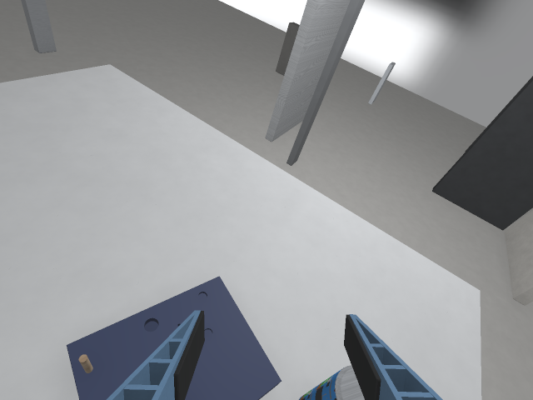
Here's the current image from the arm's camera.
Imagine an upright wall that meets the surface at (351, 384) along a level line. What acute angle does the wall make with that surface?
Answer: 90 deg
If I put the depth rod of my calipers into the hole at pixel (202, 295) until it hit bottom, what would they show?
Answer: 4 millimeters
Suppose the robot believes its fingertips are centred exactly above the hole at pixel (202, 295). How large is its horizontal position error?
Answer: 152 millimeters
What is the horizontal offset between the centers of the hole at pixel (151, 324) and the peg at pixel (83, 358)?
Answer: 77 millimeters
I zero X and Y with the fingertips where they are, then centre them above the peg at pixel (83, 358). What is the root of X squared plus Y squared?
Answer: 146 millimeters
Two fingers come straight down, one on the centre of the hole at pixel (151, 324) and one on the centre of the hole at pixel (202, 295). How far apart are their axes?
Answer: 77 millimeters
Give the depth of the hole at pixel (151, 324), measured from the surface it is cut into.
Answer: 10 millimeters
